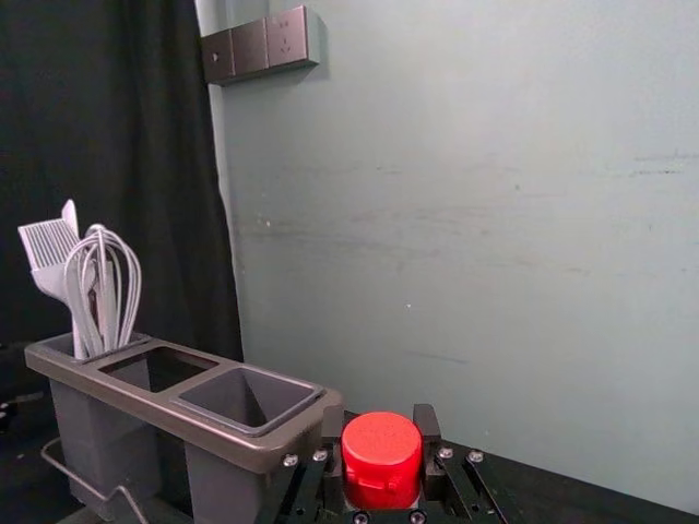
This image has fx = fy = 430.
Prompt: Find the distance between pixel (395, 15) and the camera. Report lengths in inches. Digits only.
Response: 26.8

Prompt: For this image, determine the depth of pixel (425, 82). Report lengths in inches. Digits only.
Response: 26.7

Prompt: Please report the distance between the lens and the red cap at (381, 452). Report lengths in inches. Digits only.
Response: 5.4

Prompt: How much more distant from the viewpoint is pixel (220, 345) than pixel (381, 454) (inches)? Digits only.
Response: 32.5

Prompt: How far into the scene is pixel (273, 344), counting from the camera (inches)? Digits only.
Response: 38.0

Prompt: From the camera, how far is pixel (478, 349) (inches)? Digits only.
Response: 28.3

Prompt: Measure how far the red cap at (381, 452) and pixel (397, 173) are from each other. Report lengths in inches. Digits only.
Response: 25.2

Prompt: What distance separates pixel (273, 344) from pixel (478, 349) (inches)? Digits only.
Response: 18.1

